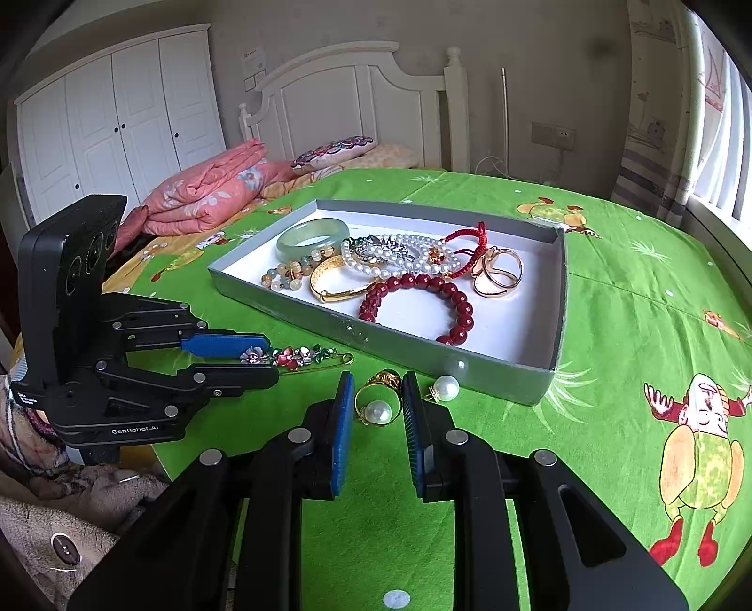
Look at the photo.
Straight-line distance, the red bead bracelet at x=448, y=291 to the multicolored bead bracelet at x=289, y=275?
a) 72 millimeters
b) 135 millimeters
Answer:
b
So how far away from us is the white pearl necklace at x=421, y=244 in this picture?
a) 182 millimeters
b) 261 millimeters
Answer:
b
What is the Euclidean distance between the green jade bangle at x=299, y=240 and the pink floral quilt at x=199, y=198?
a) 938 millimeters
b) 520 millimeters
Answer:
a
